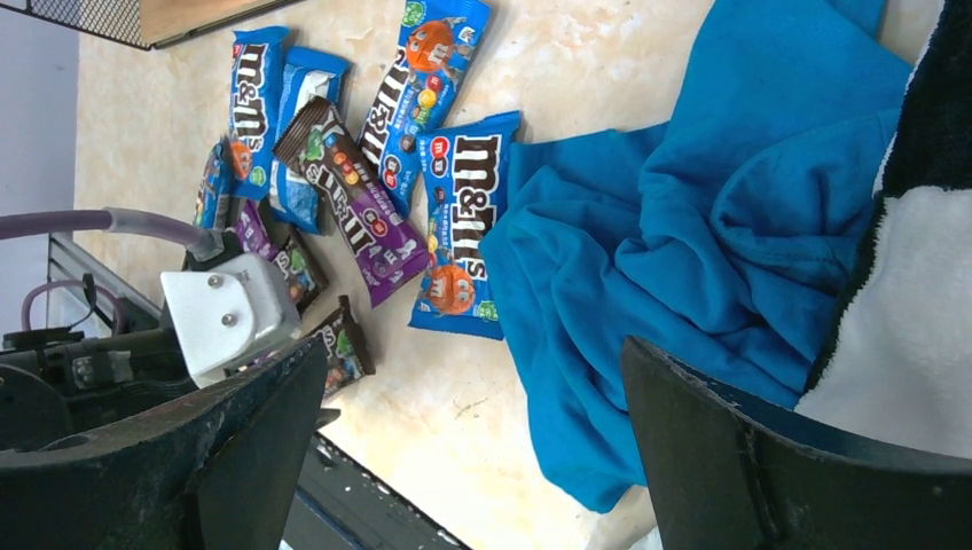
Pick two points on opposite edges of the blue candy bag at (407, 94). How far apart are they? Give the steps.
Real size ≈ 4.5 cm
Edge pixels: (382, 84), (448, 111)
Size in pixels = √((448 - 382)² + (111 - 84)²) = 71 px
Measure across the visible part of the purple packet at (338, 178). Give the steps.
Real size ≈ 13.8 cm
Edge pixels: (297, 114), (404, 282)
Size in pixels = √((404 - 297)² + (282 - 114)²) = 199 px
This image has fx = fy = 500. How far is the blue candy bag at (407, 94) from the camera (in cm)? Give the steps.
Distance = focal length · real size / size in pixels = 500 · 4.5 / 71 = 31.7 cm
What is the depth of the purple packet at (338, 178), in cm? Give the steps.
Distance = focal length · real size / size in pixels = 500 · 13.8 / 199 = 34.7 cm
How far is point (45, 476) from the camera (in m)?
0.053
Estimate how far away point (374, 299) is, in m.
0.353
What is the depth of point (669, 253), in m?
0.194
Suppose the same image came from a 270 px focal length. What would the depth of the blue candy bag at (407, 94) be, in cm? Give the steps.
Distance = focal length · real size / size in pixels = 270 · 4.5 / 71 = 17.1 cm
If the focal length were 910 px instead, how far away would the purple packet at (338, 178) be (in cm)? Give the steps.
Distance = focal length · real size / size in pixels = 910 · 13.8 / 199 = 63.1 cm
